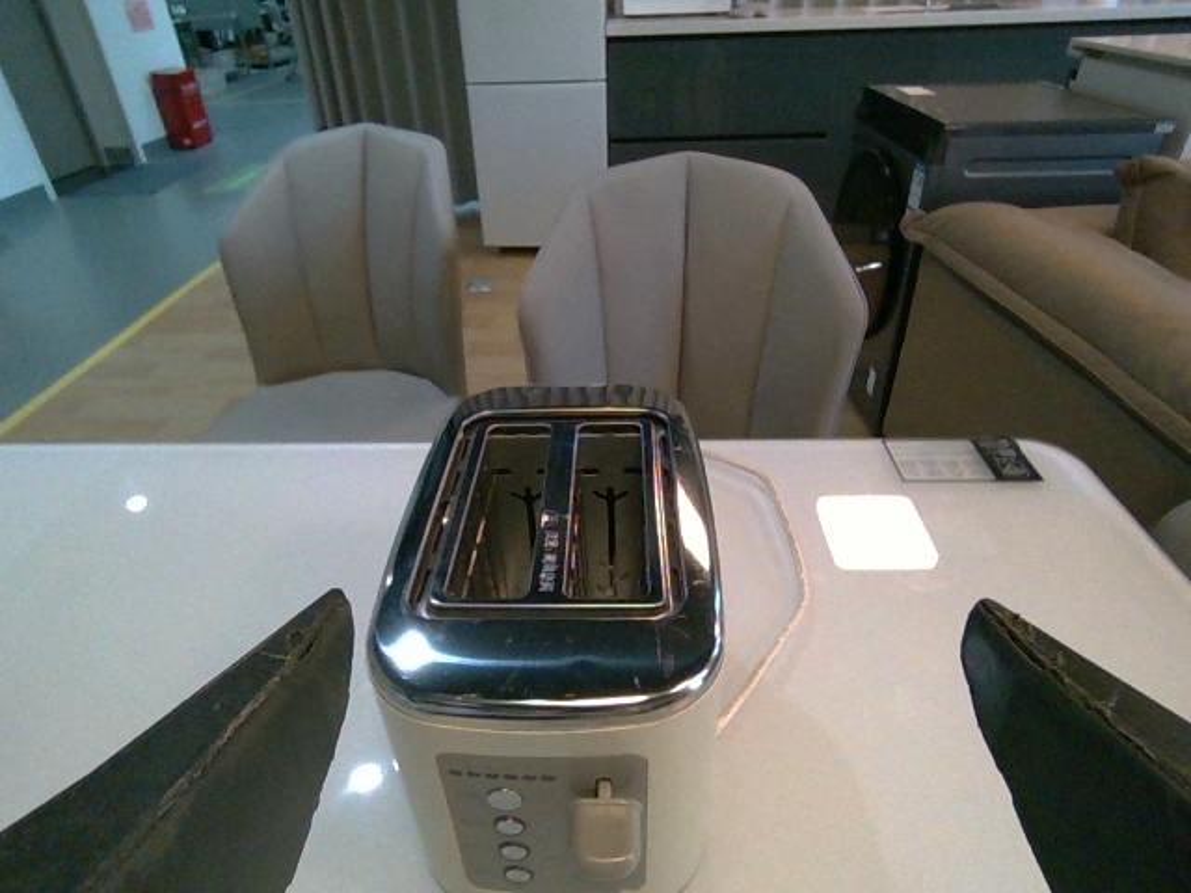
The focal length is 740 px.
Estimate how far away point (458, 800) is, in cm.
29.8
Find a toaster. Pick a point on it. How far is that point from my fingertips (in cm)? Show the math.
Where the fingertips would meet: pixel (653, 621), depth ≈ 10.0 cm
Toaster: pixel (548, 631), depth ≈ 29.4 cm
Forward = object depth - fingertip depth = 29.4 - 10.0 = 19.4 cm
Right of the fingertips ≈ -2.7 cm
Down from the fingertips ≈ 4.8 cm
Distance = sqrt(forward^2 + right^2 + down^2) = sqrt(19.4^2 + (-2.7)^2 + 4.8^2) = 20.2 cm
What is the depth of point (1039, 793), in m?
0.085
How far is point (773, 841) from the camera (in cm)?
41.6
